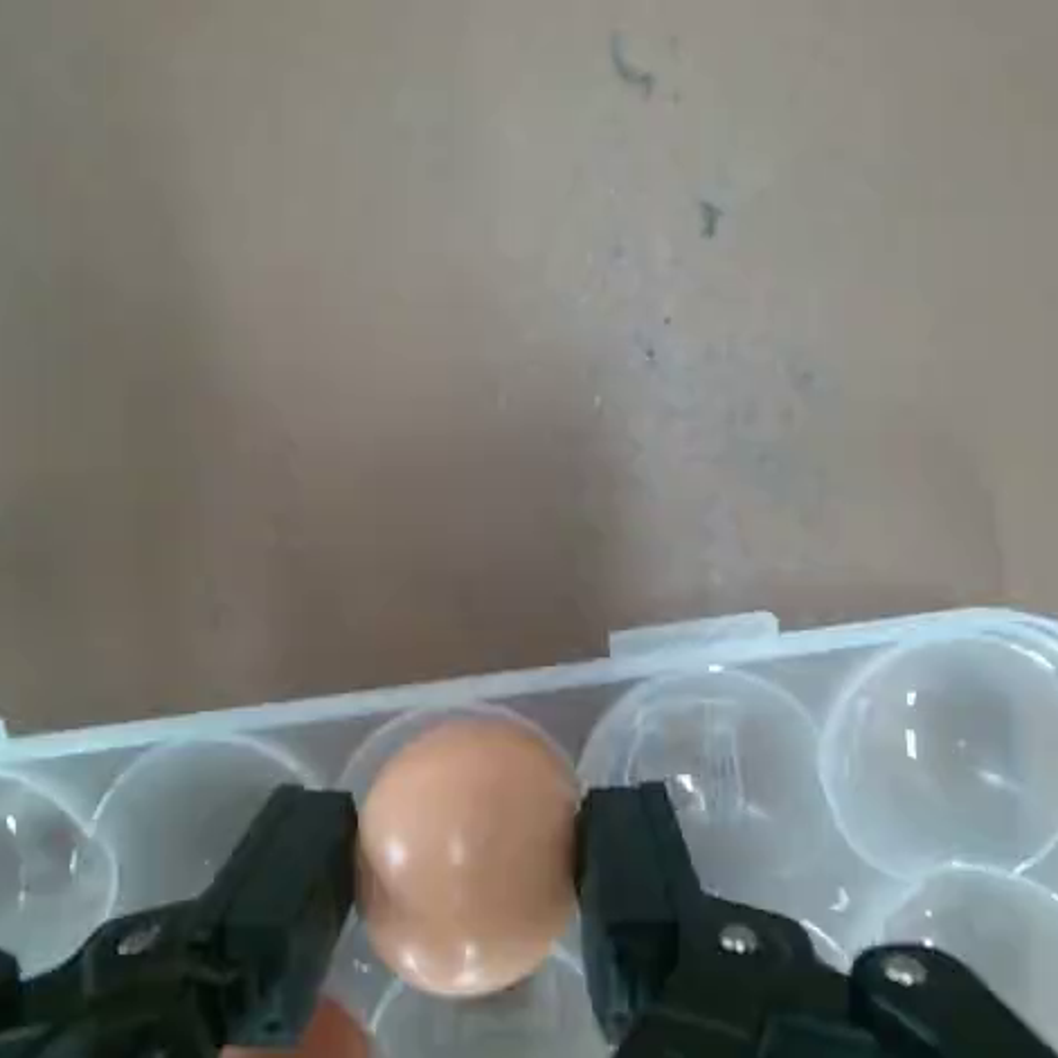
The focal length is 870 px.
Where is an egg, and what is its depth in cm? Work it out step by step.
Pixel: (467, 816)
Opposite edges: (468, 719), (468, 996)
Size in pixels = 996 - 719 = 277 px
Actual size ≈ 4.0 cm
Distance = focal length × actual size / size in pixels = 870 × 4.0 / 277 = 12.6 cm
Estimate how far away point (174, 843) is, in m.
0.176
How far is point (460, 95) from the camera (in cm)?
18.2
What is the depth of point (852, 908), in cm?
17.3
